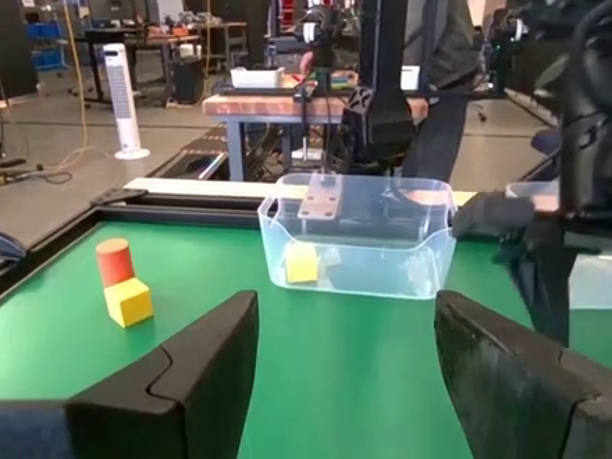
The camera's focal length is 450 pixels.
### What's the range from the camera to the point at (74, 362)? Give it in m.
0.37 m.

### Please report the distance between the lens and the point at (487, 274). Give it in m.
0.48 m.

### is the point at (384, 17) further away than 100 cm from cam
No.

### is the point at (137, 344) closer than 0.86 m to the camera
Yes.

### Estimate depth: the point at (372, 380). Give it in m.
0.34 m.

